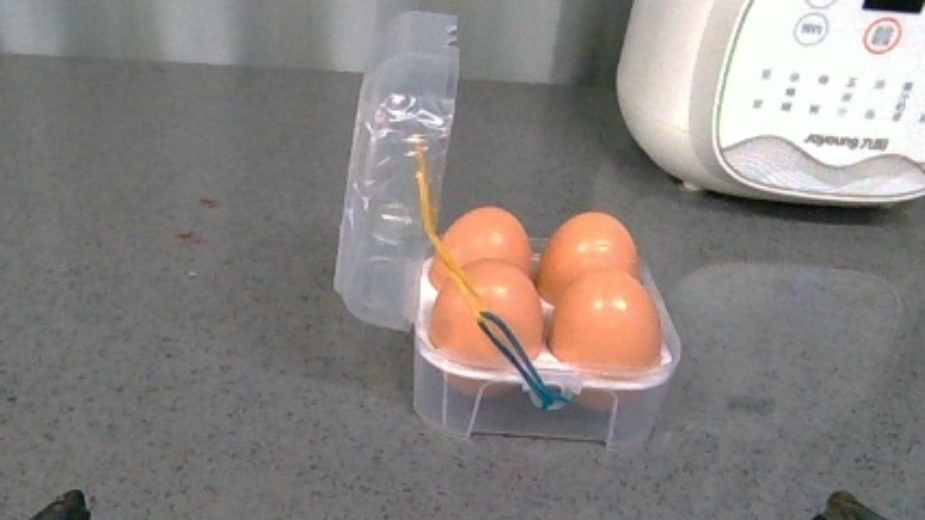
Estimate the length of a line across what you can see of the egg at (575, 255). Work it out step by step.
Actual size ≈ 3.9 cm
Edges: (540, 266), (631, 238)
Apparent size = √((631 - 540)² + (266 - 238)²) = 95 px
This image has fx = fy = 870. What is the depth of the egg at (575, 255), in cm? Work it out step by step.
Depth = focal length × actual size / apparent size = 870 × 3.9 / 95 = 35.7 cm
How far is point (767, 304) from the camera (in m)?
0.436
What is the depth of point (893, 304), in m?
0.443
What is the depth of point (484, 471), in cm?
31.6
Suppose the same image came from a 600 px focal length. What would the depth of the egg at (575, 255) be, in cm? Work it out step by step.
Depth = focal length × actual size / apparent size = 600 × 3.9 / 95 = 24.6 cm
